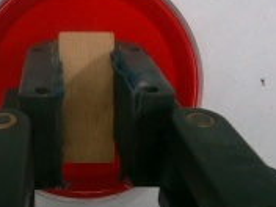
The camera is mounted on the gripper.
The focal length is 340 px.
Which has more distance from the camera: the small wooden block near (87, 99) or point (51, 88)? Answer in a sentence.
The small wooden block near (87, 99) is farther.

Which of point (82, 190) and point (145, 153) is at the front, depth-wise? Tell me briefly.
Looks like point (145, 153).

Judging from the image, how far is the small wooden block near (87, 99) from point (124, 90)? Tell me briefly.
roughly 16 millimetres

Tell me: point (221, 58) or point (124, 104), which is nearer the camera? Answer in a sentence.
Pretty sure it's point (124, 104).

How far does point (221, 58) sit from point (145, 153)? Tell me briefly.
roughly 64 millimetres

